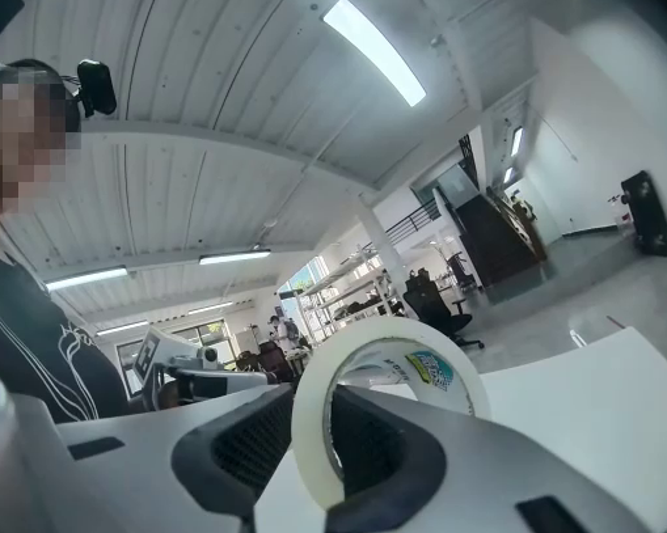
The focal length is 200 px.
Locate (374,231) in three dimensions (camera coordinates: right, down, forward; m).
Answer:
(0.695, -0.608, 3.361)

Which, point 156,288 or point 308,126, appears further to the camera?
point 156,288

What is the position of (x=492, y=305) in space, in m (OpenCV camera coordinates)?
(2.702, 0.598, 2.850)

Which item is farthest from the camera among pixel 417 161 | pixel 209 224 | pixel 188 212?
pixel 417 161

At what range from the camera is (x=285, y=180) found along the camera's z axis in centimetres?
233.2

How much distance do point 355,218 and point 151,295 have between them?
4.289 m

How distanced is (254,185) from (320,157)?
848 millimetres

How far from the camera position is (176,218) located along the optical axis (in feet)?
6.317

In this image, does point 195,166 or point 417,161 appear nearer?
point 195,166

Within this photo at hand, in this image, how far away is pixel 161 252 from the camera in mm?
2213

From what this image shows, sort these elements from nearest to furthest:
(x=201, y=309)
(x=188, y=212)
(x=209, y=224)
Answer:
1. (x=188, y=212)
2. (x=209, y=224)
3. (x=201, y=309)

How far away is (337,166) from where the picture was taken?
2.538 metres

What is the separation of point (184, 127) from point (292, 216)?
2089mm

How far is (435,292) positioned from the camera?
2.488 meters

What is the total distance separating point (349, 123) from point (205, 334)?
16.535ft

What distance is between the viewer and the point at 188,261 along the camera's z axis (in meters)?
2.459

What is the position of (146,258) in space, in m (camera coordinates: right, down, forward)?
(-2.537, -0.176, 2.035)

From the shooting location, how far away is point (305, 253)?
4.401m

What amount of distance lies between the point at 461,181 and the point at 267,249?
6.190 m

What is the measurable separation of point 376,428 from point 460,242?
5328 millimetres

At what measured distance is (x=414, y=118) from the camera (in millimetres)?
2180

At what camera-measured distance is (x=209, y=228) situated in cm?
240.1

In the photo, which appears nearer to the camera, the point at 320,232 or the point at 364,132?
the point at 364,132
